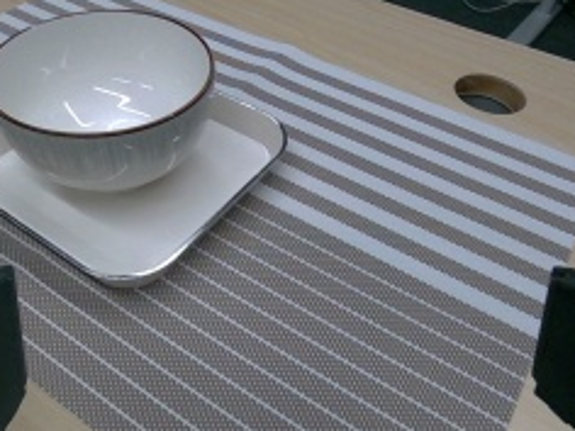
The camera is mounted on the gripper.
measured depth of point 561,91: 41.3 cm
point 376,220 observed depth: 30.2 cm
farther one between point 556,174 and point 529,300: point 556,174
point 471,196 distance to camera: 32.4 cm
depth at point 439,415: 22.8 cm
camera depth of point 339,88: 38.8 cm
